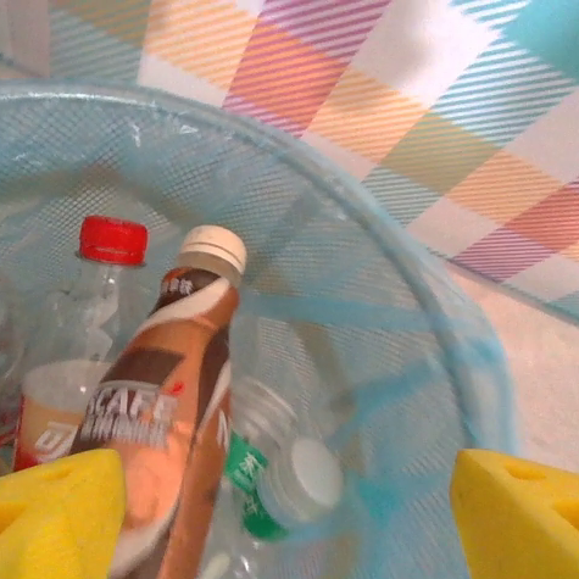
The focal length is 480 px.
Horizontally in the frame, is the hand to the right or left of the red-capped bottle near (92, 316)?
right

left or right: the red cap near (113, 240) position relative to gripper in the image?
left

